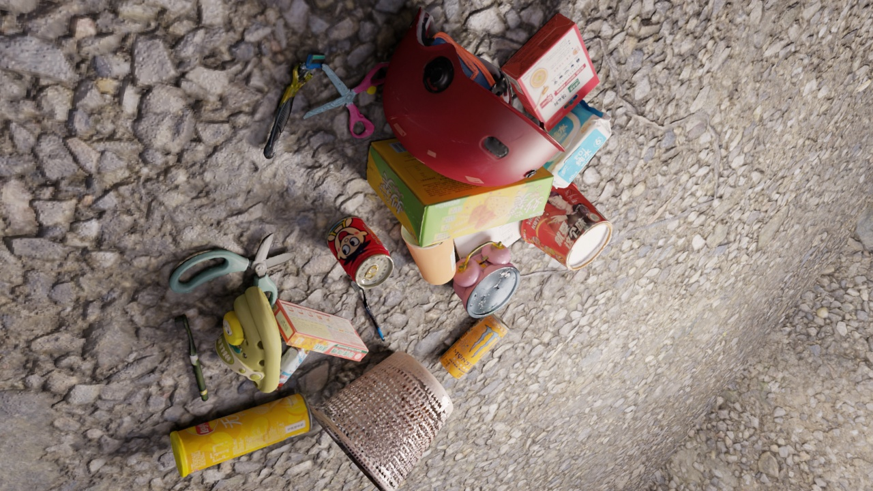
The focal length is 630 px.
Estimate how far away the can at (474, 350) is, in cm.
124.4
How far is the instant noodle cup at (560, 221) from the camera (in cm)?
111.7
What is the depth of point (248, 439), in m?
0.981
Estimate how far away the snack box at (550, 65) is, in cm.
91.8
